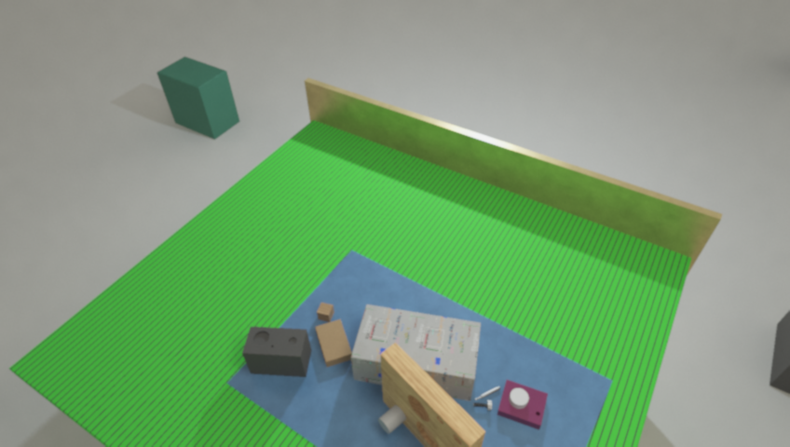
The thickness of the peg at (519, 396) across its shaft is 3.3 cm.
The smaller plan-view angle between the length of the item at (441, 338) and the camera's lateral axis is 12 degrees.
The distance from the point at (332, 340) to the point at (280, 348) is 11.5 cm.
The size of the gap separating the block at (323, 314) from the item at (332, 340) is 1.4 cm.
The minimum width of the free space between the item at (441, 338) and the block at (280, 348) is 9.3 cm.
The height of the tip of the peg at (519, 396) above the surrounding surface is 1.4 cm.
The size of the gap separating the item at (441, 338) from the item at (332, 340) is 1.3 cm.
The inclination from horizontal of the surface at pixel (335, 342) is 0 degrees.
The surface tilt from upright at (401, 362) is 90 degrees.
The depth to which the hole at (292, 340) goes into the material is 0.4 cm.
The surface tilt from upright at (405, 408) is 2 degrees.
